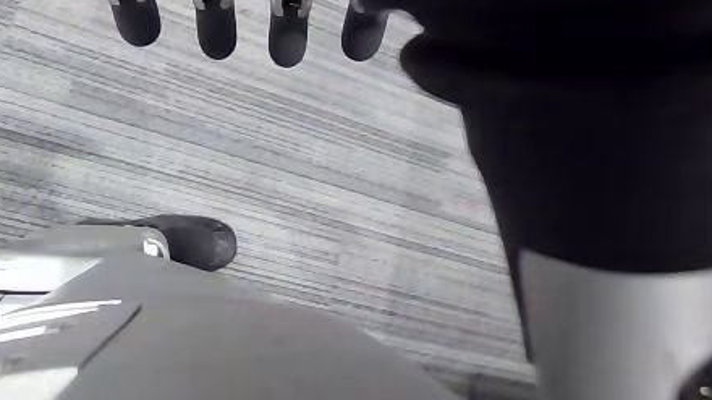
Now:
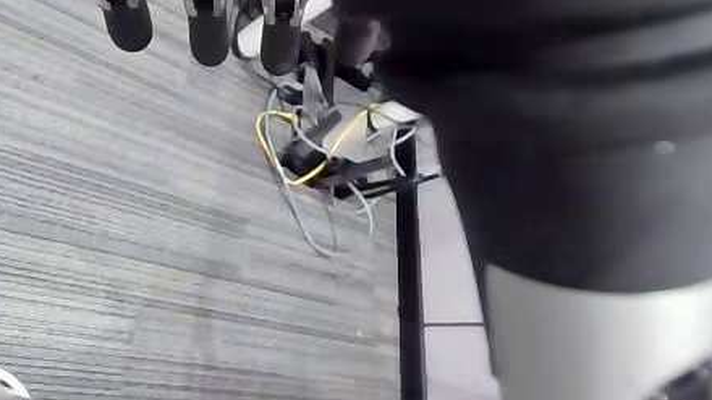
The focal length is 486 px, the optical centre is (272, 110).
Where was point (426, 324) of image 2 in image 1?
hidden
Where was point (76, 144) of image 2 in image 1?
[280, 76]
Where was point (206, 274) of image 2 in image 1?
[407, 206]
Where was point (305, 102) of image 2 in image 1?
hidden
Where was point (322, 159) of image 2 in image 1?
hidden
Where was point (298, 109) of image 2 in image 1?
hidden
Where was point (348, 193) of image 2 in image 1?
hidden
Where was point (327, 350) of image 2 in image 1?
hidden
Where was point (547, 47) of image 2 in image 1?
on the gripper
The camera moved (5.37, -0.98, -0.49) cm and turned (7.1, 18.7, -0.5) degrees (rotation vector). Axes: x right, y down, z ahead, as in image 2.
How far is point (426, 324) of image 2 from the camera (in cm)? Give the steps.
In image 1: hidden, so can't triangulate
Depth ≈ 91.8 cm
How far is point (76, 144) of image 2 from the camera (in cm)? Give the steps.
In image 1: (280, 76)
Lens distortion: small
Without the rotation = (280, 76) rotated by (-7.1, -18.7, 0.5) degrees = (116, 136)
Parallax in x = 116 − 76 = 40 px
Pixels from centre = 116 − 272 = -156 px
Depth = (focal length × move right − pixels from centre × move ahead) ÷ parallax = (486 × 5.37 − (-156) × (-0.49)) ÷ 40 = (2609.82 − 76.44) ÷ 40 = 2533.38 ÷ 40 = 63.3 cm
